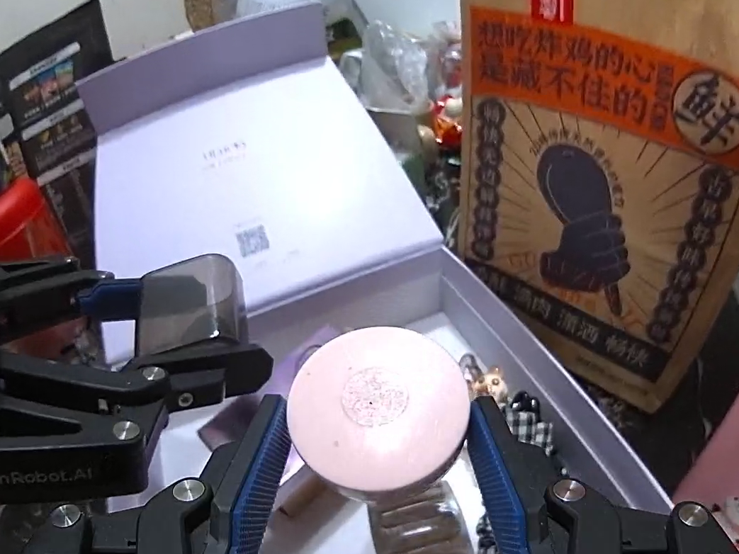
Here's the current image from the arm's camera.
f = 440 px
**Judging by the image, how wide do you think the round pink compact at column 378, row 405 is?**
49 mm

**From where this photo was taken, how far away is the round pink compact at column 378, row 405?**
112 mm

